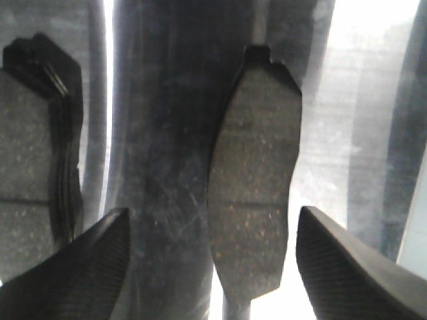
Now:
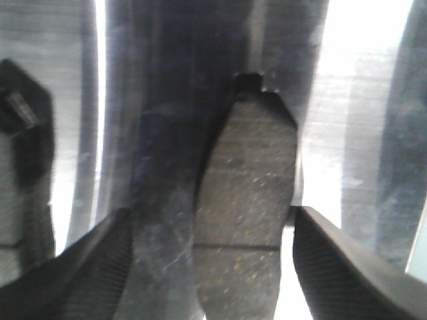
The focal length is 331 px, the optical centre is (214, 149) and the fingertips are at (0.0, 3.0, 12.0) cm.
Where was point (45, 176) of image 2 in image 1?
[76, 141]
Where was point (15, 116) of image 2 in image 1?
[52, 85]
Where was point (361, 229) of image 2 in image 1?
[361, 194]
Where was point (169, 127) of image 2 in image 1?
[186, 95]
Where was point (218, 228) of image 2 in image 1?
[230, 186]
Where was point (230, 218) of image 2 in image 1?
[241, 177]
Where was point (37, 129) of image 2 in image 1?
[70, 98]
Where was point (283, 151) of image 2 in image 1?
[289, 115]
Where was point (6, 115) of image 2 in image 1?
[43, 83]
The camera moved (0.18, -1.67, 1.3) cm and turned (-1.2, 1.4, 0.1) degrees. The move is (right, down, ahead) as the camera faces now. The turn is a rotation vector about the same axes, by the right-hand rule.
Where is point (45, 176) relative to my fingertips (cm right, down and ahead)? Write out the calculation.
Same point in image 1: (76, 141)
Lens distortion: small
Corrected for the turn = (76, 141) rotated by (1.2, -1.4, -0.1) degrees = (66, 134)
Shift in y = 134 - 176 = -42 px
Pixels from centre = 134 - 149 = -15 px
Depth = (focal length * move down - pixels from centre * move ahead) / shift = (331 * (-1.67) - (-15) * 1.3) / (-42) = (-552.77 - (-19.5)) / (-42) = -533.27 / (-42) = 12.7 cm
Right of the camera = (x - centre x) * depth / focal length = (45 - 214) * 12.7 / 331 = -6.5 cm
Down from the camera = (y - centre y) * depth / focal length = (176 - 149) * 12.7 / 331 = 1.0 cm
Offset = (right, down, depth) - fingertips = (-6.5, 1.0, 12.7) - (0.0, 3.0, 12.0) = (-6.5, -2.0, 0.7) cm
Between the fingers? no
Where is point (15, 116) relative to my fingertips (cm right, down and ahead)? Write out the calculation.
Same point in image 1: (52, 85)
Lens distortion: small
Corrected for the turn = (52, 85) rotated by (1.2, -1.4, -0.1) degrees = (41, 77)
Shift in y = 77 - 116 = -39 px
Pixels from centre = 77 - 149 = -72 px
Depth = (focal length * move down - pixels from centre * move ahead) / shift = (331 * (-1.67) - (-72) * 1.3) / (-39) = (-552.77 - (-93.6)) / (-39) = -459.17 / (-39) = 11.8 cm
Right of the camera = (x - centre x) * depth / focal length = (15 - 214) * 11.8 / 331 = -7.1 cm
Down from the camera = (y - centre y) * depth / focal length = (116 - 149) * 11.8 / 331 = -1.2 cm
Offset = (right, down, depth) - fingertips = (-7.1, -1.2, 11.8) - (0.0, 3.0, 12.0) = (-7.1, -4.2, -0.2) cm
Between the fingers? no
